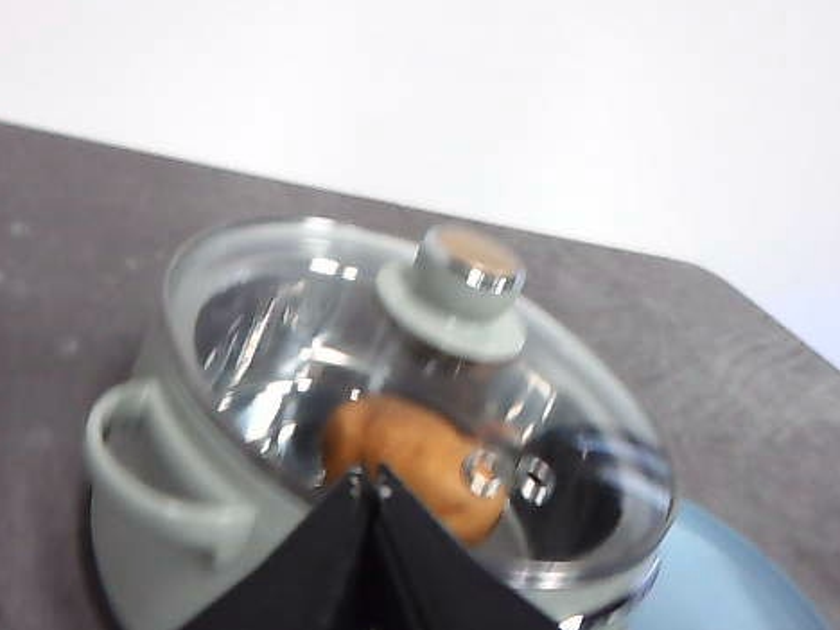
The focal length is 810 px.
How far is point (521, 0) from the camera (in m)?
0.88
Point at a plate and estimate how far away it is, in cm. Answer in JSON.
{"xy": [717, 595], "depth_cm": 53.3}
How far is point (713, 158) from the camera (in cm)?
112.2
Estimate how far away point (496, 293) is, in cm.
32.4
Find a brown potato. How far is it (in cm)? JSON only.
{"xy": [377, 429], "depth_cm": 38.0}
